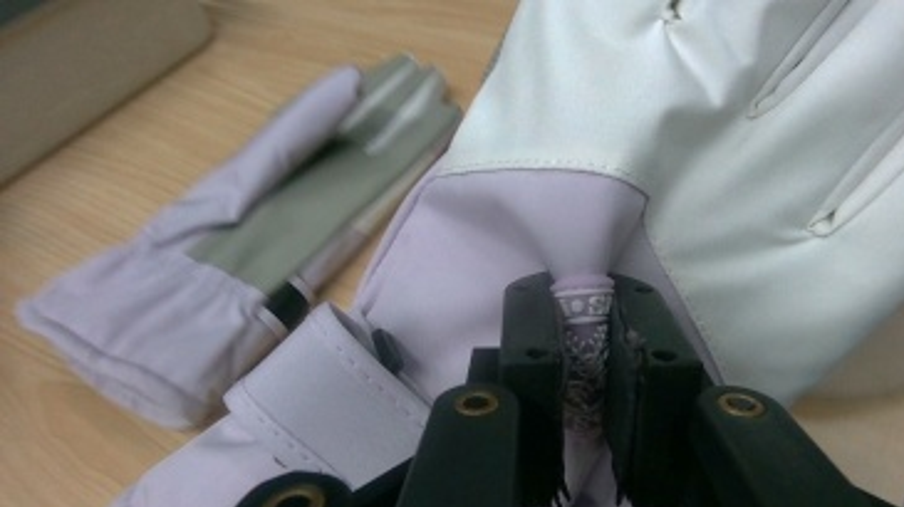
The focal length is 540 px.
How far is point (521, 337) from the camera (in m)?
0.083
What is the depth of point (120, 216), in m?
0.325
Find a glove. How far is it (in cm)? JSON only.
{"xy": [169, 312], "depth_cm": 23.5}
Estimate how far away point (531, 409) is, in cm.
7.7
